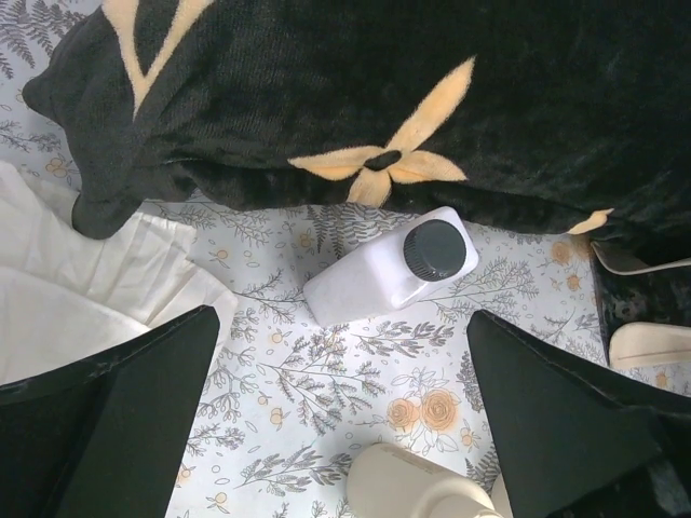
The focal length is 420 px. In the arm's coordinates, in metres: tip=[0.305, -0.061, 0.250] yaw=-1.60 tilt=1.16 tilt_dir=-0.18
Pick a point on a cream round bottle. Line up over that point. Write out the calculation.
Cream round bottle: at (410, 488)
Going straight down, the gripper lands at: (251, 351)
Error right in the image ≈ 0.098 m
Error up in the image ≈ -0.095 m
Image right, in the arm's axes = (cos(yaw), sin(yaw)) = (cos(-1.60), sin(-1.60)) = (-0.029, -1.000)
Image up, in the arm's axes = (-sin(yaw), cos(yaw)) = (1.000, -0.029)
Move = error right · image right + error up · image up = 0.098 · (-0.029, -1.000) + (-0.095) · (1.000, -0.029) = (-0.098, -0.095) m
New position = tip + move = (0.305, -0.061) + (-0.098, -0.095) = (0.207, -0.156) m
Length of the move = √((-0.098)² + (-0.095)²) = 0.136 m
Already lined up (within 0.02 m)? 0.136 ≥ 0.02, so no
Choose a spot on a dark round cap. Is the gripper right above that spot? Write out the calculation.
Dark round cap: at (435, 250)
Going straight down, the gripper lands at: (251, 351)
Error right in the image ≈ 0.077 m
Error up in the image ≈ 0.048 m
Image right, in the arm's axes = (cos(yaw), sin(yaw)) = (cos(-1.60), sin(-1.60)) = (-0.029, -1.000)
Image up, in the arm's axes = (-sin(yaw), cos(yaw)) = (1.000, -0.029)
Move = error right · image right + error up · image up = 0.077 · (-0.029, -1.000) + 0.048 · (1.000, -0.029) = (0.046, -0.078) m
New position = tip + move = (0.305, -0.061) + (0.046, -0.078) = (0.351, -0.139) m
Length of the move = √(0.046² + (-0.078)²) = 0.091 m
Lined up (within 0.02 m)? 0.091 ≥ 0.02, so no
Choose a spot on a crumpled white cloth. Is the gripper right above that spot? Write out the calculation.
Crumpled white cloth: at (76, 281)
Going straight down, the gripper lands at: (251, 351)
Error right in the image ≈ -0.130 m
Error up in the image ≈ 0.042 m
Image right, in the arm's axes = (cos(yaw), sin(yaw)) = (cos(-1.60), sin(-1.60)) = (-0.029, -1.000)
Image up, in the arm's axes = (-sin(yaw), cos(yaw)) = (1.000, -0.029)
Move = error right · image right + error up · image up = -0.130 · (-0.029, -1.000) + 0.042 · (1.000, -0.029) = (0.046, 0.129) m
New position = tip + move = (0.305, -0.061) + (0.046, 0.129) = (0.351, 0.068) m
Length of the move = √(0.046² + 0.129²) = 0.137 m
Lined up (within 0.02 m)? 0.137 ≥ 0.02, so no
